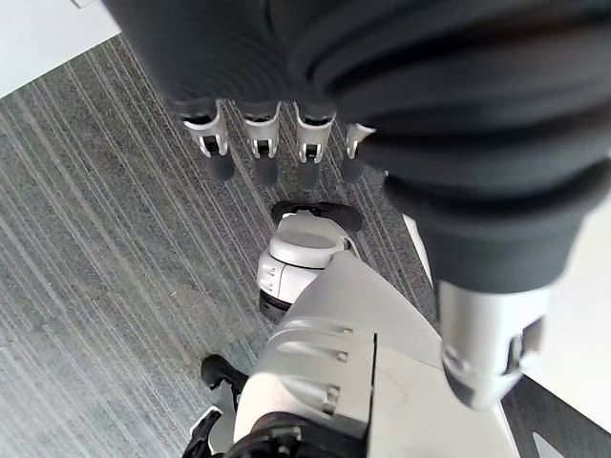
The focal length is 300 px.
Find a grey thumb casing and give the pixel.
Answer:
(486, 343)

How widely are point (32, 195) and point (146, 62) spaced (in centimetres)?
74.1

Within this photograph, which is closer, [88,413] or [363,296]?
[363,296]

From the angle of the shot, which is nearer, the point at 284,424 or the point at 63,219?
the point at 284,424

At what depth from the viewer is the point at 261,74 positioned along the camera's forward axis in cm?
6.8

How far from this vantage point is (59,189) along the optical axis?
59.9 centimetres

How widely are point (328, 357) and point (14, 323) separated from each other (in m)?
0.852

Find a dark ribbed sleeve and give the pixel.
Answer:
[449, 124]

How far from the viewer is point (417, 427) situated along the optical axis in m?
0.112

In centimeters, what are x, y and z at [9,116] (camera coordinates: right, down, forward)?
(-58.7, -25.0, 56.5)

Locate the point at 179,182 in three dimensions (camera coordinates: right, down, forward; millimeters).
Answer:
(-277, -131, 617)

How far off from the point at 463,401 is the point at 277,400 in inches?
2.52

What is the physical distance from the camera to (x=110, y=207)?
24.17 inches

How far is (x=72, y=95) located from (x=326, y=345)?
731 mm

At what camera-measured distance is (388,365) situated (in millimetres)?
125

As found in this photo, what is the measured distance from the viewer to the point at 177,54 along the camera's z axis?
0.218 ft

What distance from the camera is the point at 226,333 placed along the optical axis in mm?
677

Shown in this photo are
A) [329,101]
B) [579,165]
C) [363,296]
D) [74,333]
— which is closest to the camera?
[579,165]

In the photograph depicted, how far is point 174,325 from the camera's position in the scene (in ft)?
2.190
